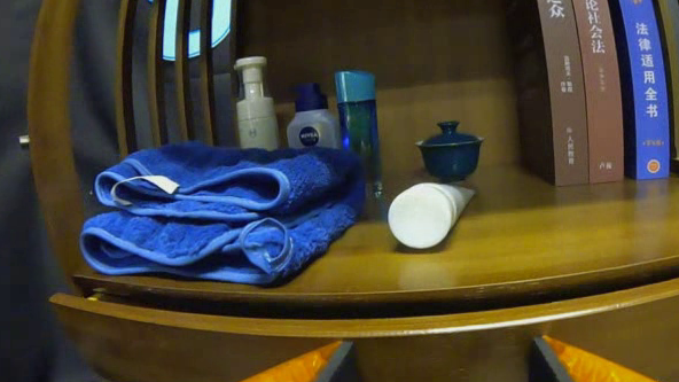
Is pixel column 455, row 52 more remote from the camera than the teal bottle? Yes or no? Yes
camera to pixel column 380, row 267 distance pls Maybe 0.192 meters.
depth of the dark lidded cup About 0.361 meters from the camera.
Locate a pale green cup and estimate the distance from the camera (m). I can't find the pale green cup in this picture.
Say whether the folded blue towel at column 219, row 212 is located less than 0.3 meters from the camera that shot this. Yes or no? Yes
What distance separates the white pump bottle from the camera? It's about 0.394 meters away.
